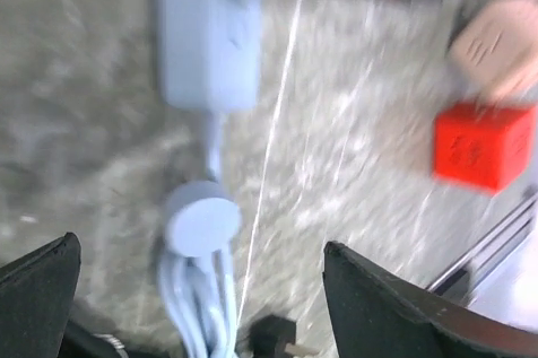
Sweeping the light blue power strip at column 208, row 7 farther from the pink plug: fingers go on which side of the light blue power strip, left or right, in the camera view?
right
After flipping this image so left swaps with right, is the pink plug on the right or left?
left
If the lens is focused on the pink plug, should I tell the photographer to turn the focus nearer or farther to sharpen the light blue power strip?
nearer
